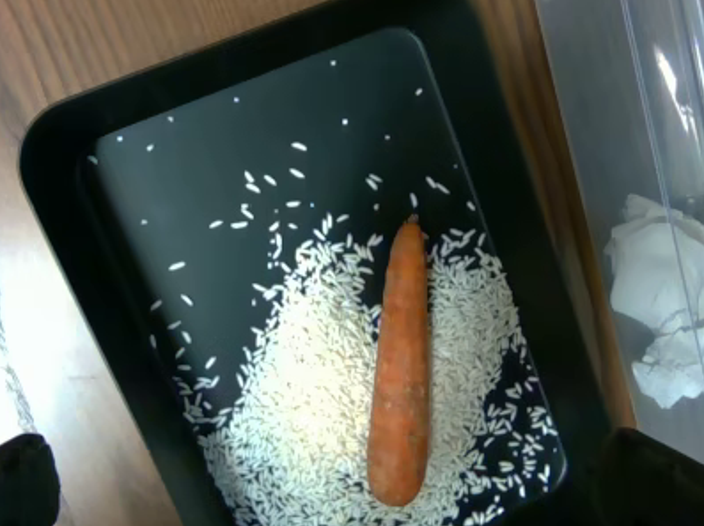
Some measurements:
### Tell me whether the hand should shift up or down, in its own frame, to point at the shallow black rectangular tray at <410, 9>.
up

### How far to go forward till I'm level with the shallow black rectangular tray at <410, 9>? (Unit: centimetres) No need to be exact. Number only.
20

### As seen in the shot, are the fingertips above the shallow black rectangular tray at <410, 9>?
No.

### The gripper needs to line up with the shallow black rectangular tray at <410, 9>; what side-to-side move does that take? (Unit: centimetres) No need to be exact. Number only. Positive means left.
-4

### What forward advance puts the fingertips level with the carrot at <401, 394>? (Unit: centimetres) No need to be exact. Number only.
13

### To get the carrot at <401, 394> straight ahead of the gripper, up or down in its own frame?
down

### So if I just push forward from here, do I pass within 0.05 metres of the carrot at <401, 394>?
No.

